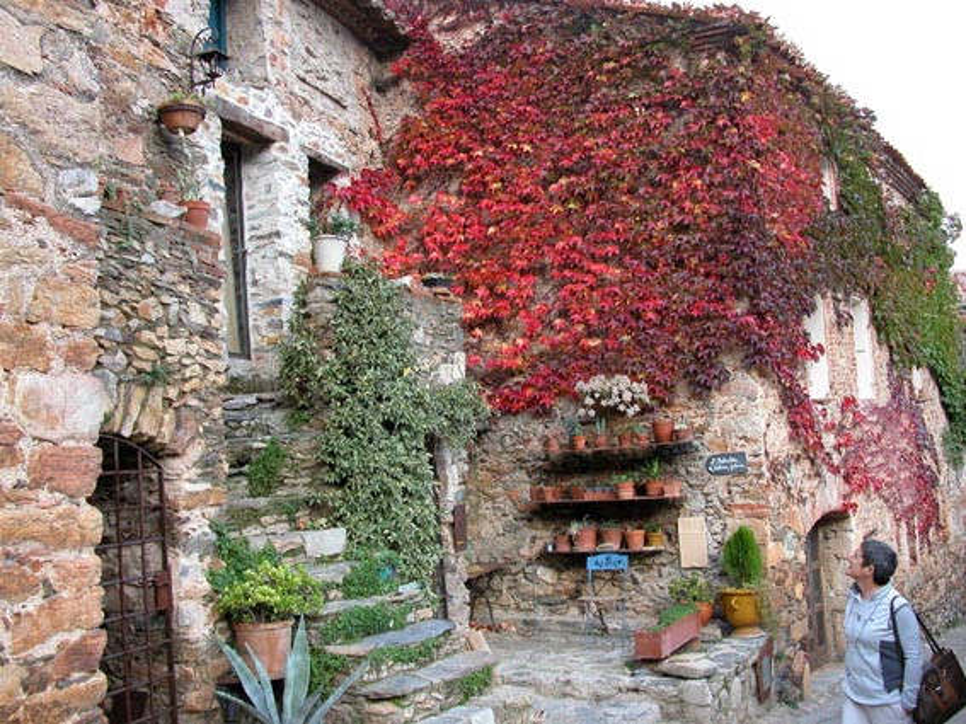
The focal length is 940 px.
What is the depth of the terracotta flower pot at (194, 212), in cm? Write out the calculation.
Opposite edges: (196, 200), (196, 227)
Real span ~ 17.9 cm
Span in the image = 227 - 200 = 27 px
Depth = focal length * real span / span in the image = 940 * 17.9 / 27 = 623.2 cm
